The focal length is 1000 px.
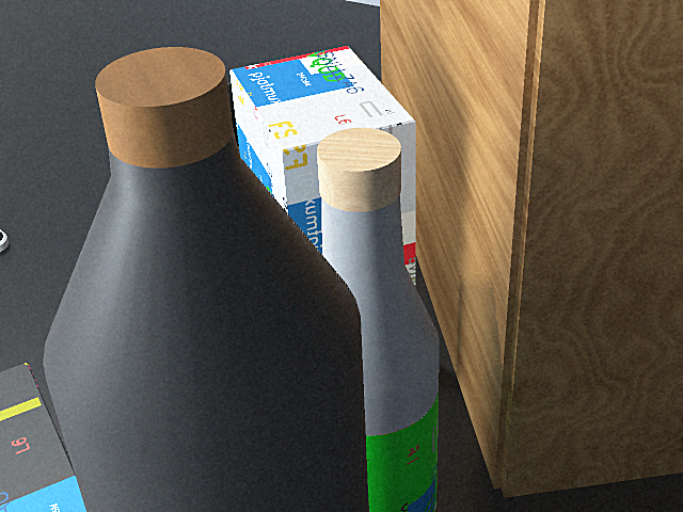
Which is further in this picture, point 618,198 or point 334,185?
point 618,198

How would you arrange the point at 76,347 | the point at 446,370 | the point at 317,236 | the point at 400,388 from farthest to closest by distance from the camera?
the point at 446,370 → the point at 317,236 → the point at 400,388 → the point at 76,347

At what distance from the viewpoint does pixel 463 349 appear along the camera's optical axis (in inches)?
22.01

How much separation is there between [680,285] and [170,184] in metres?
0.288

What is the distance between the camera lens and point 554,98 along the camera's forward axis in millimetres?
379

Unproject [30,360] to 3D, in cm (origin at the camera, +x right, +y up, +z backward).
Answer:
(-19.2, -6.4, -61.8)

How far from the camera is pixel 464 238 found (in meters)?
0.521

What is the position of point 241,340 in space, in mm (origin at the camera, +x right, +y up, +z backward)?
(-24, -21, -243)

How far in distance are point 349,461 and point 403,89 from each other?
1.345 ft

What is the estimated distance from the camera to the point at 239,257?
0.241m

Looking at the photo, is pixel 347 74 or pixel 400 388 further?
pixel 347 74

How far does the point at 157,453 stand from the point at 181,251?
0.051m

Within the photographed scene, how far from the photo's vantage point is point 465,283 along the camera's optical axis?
0.532 m

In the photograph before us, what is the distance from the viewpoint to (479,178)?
47.1cm

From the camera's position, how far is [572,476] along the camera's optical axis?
0.515m

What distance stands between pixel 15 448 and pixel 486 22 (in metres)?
0.309

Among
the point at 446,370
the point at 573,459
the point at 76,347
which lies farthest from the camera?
the point at 446,370

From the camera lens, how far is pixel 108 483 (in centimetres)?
26.2

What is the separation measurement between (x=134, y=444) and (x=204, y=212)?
0.060 meters

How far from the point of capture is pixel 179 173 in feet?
0.756

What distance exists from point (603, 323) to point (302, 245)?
0.232 m

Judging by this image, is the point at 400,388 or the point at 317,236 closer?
the point at 400,388

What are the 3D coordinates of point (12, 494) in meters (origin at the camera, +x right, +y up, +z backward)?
(-0.158, -0.114, -0.480)
